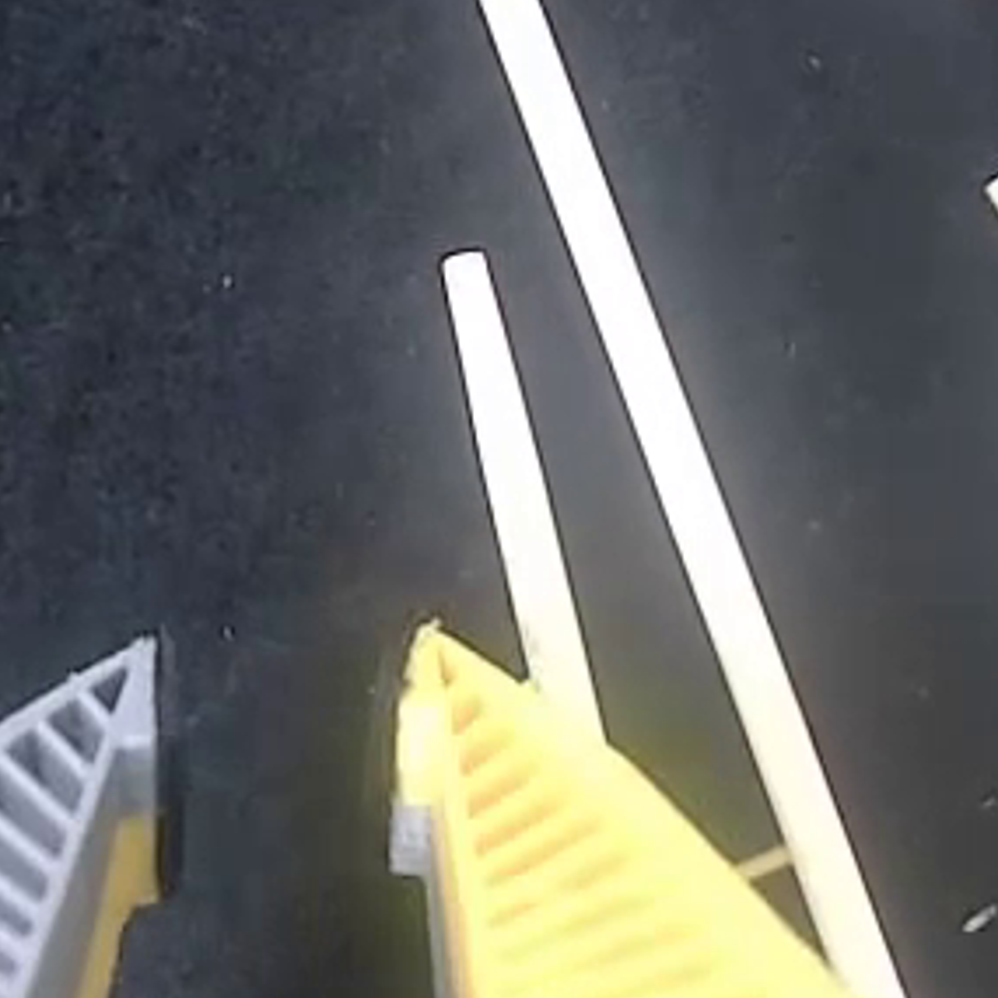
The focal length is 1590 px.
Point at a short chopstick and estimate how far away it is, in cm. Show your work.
Position in the image: (513, 467)
Edge pixels: (459, 253), (566, 699)
Size in pixels = sqrt((566 - 459)**2 + (699 - 253)**2) = 459 px
Real size ~ 4.6 cm
Depth = focal length * real size / size in pixels = 1590 * 4.6 / 459 = 15.9 cm
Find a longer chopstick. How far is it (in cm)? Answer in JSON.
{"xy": [621, 344], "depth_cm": 16.2}
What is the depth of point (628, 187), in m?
0.165
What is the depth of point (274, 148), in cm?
16.5
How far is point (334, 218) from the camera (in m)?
0.164
